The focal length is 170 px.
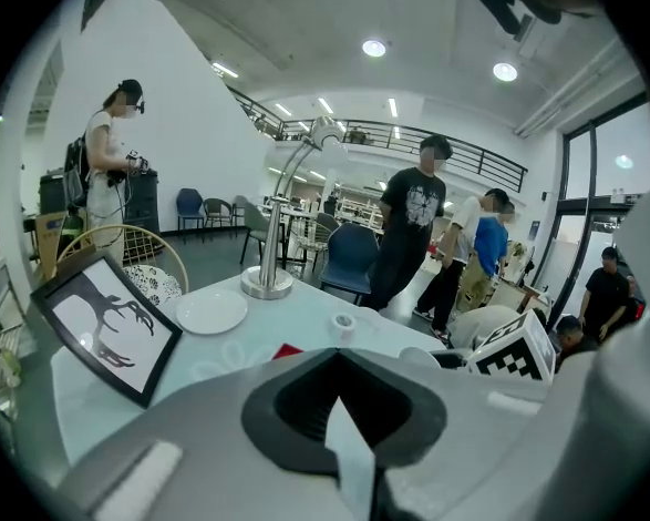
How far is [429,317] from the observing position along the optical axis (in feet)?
5.896

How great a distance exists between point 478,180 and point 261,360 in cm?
502.1

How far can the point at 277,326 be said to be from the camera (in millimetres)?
336

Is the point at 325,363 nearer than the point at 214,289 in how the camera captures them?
Yes

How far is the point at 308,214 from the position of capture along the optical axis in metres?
2.050

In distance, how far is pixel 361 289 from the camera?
1.157 meters

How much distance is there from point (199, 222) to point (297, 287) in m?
2.902

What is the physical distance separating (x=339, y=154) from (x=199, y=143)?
3.116m

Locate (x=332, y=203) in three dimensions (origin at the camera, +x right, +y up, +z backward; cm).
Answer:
(15.3, 118.8, -337.4)

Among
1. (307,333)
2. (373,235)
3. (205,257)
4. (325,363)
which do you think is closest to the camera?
(325,363)

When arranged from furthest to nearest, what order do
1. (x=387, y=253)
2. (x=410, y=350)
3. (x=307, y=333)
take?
(x=387, y=253) > (x=307, y=333) > (x=410, y=350)

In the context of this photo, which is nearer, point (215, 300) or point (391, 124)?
point (215, 300)

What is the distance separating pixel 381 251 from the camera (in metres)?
1.234

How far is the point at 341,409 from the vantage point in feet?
0.643

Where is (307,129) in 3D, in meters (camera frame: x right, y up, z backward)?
(-0.590, 4.029, -4.402)

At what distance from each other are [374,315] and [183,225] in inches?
118.48

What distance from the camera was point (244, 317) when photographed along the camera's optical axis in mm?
324

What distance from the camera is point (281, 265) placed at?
7.146ft

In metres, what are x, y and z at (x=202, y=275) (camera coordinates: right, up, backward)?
(-1.293, -0.149, -1.551)

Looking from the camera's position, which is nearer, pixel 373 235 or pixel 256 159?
pixel 373 235

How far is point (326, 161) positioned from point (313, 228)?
1779mm

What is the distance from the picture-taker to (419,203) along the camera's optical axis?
40.93 inches

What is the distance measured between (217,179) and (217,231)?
92.8 cm
